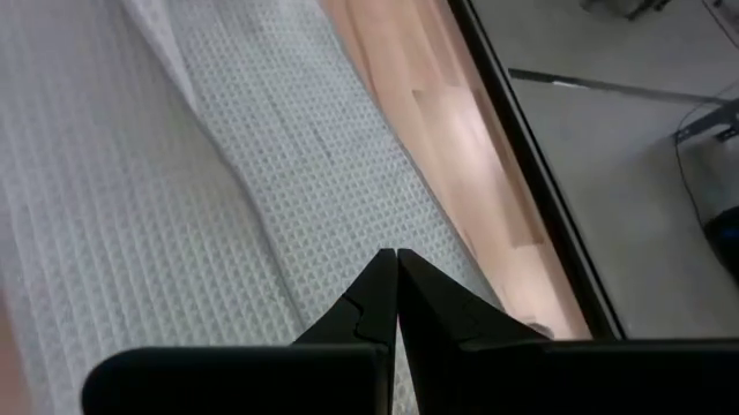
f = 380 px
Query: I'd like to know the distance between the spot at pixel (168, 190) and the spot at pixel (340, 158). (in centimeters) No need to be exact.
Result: Around 12 centimeters.
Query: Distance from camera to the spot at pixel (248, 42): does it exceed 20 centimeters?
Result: Yes
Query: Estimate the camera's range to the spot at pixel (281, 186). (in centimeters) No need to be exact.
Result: 26 centimeters.
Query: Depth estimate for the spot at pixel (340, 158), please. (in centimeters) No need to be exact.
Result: It's roughly 29 centimeters from the lens.
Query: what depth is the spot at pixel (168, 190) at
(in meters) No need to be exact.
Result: About 0.23 meters.
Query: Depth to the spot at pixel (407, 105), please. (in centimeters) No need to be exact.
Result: Estimated at 34 centimeters.
